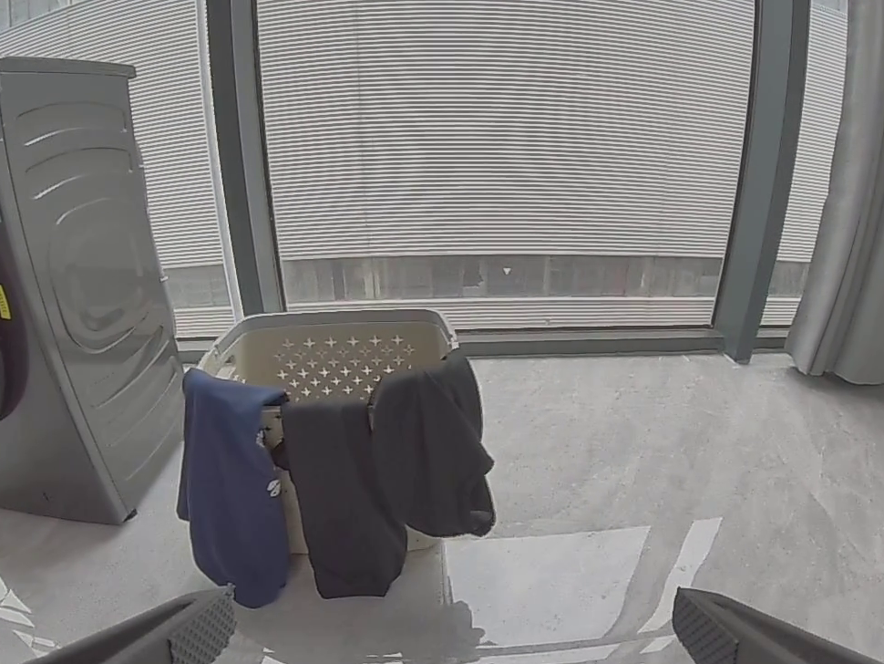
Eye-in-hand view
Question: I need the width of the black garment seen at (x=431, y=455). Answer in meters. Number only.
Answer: 0.140

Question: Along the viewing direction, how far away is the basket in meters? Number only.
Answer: 0.845

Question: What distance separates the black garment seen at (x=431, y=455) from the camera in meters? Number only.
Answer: 0.598

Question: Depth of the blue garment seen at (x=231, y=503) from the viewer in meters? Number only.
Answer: 0.604

